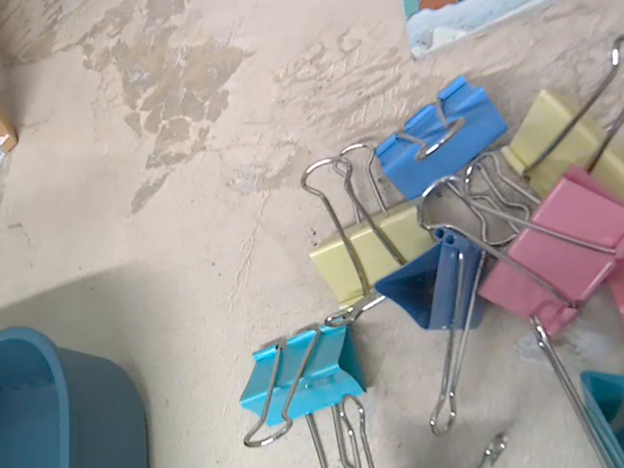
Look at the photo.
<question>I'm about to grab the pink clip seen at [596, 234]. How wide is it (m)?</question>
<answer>0.033</answer>
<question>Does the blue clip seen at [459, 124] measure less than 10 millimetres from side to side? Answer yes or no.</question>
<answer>No.</answer>
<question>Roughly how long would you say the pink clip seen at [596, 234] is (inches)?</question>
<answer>2.0</answer>
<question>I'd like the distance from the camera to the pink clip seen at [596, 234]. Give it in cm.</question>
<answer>19.1</answer>
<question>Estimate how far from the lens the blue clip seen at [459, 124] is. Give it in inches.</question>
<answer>8.0</answer>
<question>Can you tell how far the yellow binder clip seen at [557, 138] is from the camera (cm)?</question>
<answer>21.1</answer>
